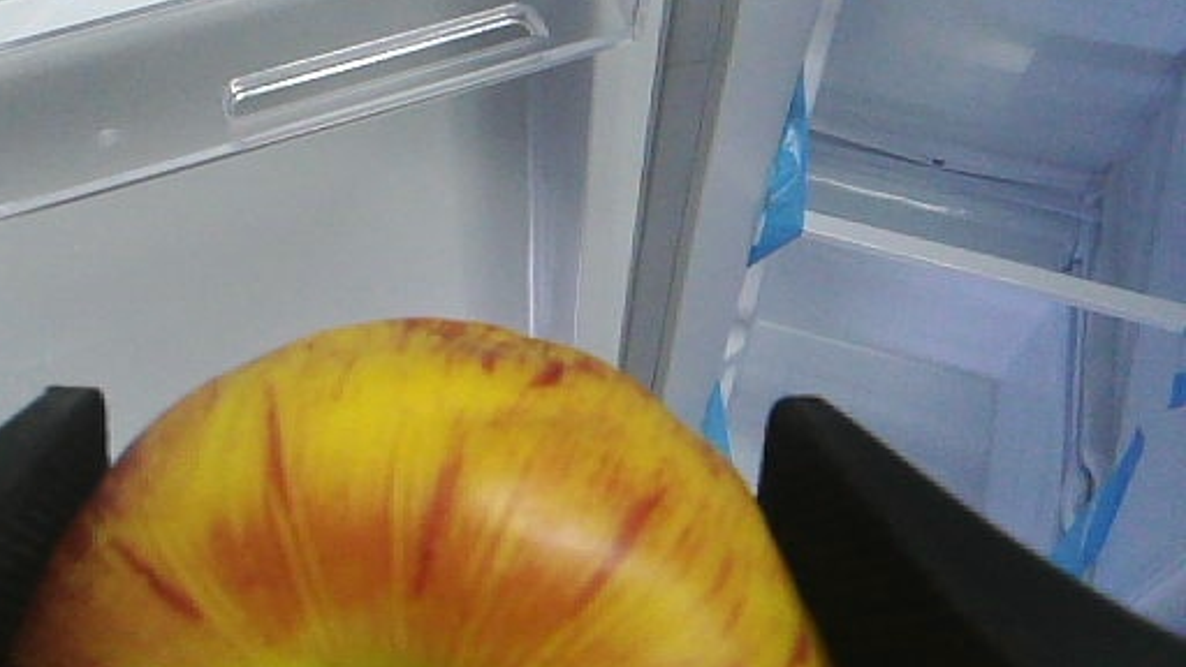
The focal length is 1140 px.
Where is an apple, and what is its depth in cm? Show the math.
Position in the image: (415, 550)
Edge pixels: (56, 551), (777, 551)
Size in the image = 777 - 56 = 721 px
Real size ≈ 6.0 cm
Depth = focal length · real size / size in the image = 1140 · 6.0 / 721 = 9.5 cm
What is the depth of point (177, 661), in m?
0.09
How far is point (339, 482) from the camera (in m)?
0.09
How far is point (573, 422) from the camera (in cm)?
9.4
